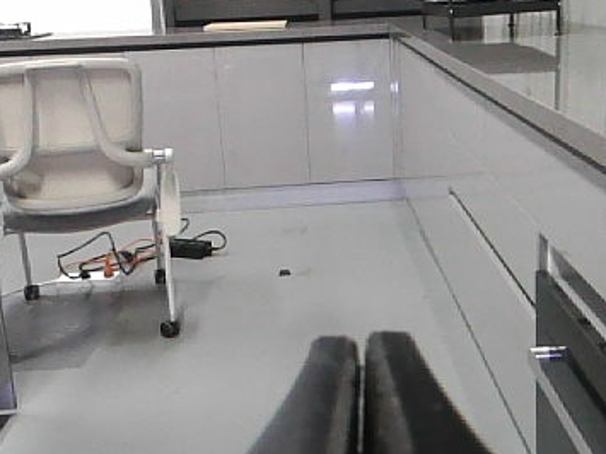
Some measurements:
From the camera's point of view, is point (483,294) more than 4 feet away? Answer in JSON.
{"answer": true}
Distance from camera to point (173,200) minus distance to point (576,241): what is it? (in feet) Answer in JSON.
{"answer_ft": 5}
Say the depth of point (139,151). (in feet) Answer in JSON.
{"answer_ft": 8}
What distance separates point (362,46) from the camera? (in feet) Answer in JSON.
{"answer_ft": 12}
